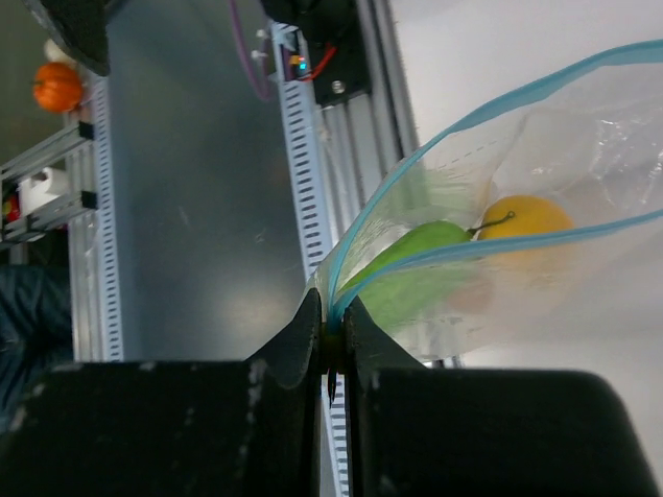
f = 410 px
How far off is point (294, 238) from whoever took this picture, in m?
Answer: 0.485
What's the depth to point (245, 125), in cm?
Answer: 53.5
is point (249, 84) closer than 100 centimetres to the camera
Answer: yes
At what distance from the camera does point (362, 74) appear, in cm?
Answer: 44.9
